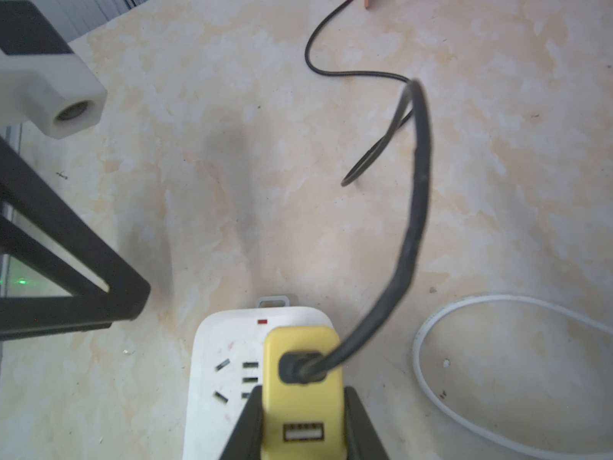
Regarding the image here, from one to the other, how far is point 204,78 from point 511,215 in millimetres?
261

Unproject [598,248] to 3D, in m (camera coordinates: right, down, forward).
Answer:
(0.152, 0.009, 0.134)

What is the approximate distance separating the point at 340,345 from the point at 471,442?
0.10 m

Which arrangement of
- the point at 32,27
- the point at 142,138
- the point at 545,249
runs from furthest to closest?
the point at 142,138
the point at 545,249
the point at 32,27

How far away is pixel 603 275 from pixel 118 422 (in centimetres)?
28.6

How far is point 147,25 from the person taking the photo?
289mm

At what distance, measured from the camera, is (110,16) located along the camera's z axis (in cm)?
32.9

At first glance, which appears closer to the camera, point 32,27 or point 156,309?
point 32,27

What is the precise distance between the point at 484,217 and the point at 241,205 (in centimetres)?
15.7

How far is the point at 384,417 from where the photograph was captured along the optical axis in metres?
0.13

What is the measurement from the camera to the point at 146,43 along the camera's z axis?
11.01 inches

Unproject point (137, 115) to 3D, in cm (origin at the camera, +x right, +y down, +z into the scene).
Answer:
(-15.9, -10.0, 24.5)

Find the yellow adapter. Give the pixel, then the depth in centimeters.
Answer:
(302, 398), 7.1 centimeters

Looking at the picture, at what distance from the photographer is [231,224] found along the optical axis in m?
0.19

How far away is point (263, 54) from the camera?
23.4 cm

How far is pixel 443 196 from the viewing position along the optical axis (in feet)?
0.53

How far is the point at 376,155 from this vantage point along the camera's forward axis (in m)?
0.18

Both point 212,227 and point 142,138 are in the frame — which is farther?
point 142,138
